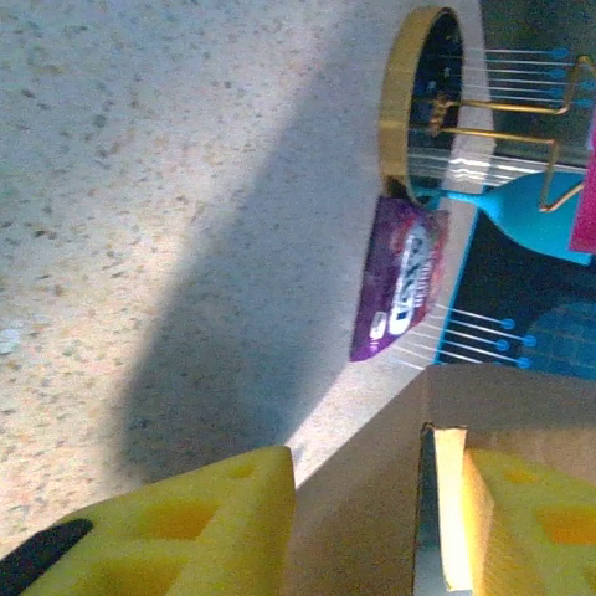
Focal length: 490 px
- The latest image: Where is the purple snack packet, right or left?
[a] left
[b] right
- [b] right
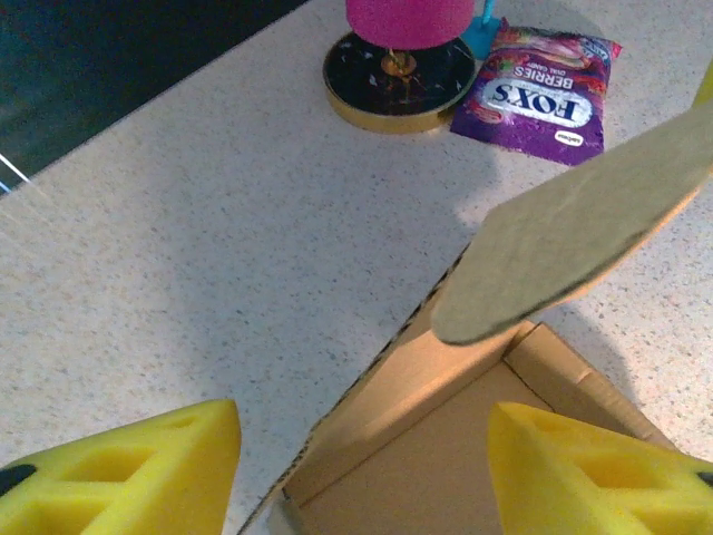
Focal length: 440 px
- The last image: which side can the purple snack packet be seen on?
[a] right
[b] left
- [a] right
